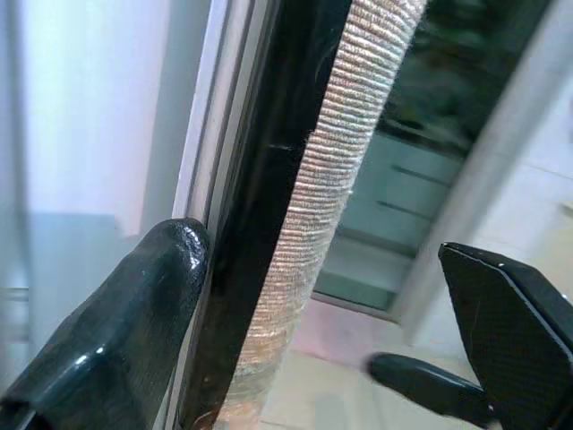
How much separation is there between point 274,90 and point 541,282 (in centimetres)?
6.7

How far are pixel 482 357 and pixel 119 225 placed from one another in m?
0.105

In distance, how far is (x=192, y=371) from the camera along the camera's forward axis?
4.13 inches

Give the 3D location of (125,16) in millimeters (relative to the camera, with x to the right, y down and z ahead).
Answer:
(-41, -50, 88)

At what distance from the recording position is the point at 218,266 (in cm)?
9.3

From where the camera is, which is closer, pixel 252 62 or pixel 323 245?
pixel 252 62

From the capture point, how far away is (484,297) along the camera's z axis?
0.265ft

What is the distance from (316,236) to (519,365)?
51 millimetres

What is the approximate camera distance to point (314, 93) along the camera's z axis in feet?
0.243

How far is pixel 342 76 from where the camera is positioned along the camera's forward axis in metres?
0.075

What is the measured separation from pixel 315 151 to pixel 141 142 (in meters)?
0.054

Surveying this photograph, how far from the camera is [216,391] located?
10.9cm

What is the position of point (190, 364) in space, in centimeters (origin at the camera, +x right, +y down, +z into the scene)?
(-2.9, 4.2, 10.4)

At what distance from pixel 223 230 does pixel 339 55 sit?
0.156 ft

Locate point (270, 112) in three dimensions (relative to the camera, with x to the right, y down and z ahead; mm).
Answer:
(-4, -22, 76)

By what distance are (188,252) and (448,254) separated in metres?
0.068

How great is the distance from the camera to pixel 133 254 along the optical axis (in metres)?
0.073

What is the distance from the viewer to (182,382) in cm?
10.7

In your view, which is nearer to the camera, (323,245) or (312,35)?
(312,35)

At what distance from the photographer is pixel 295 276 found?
99 mm

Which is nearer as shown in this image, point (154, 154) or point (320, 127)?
point (320, 127)
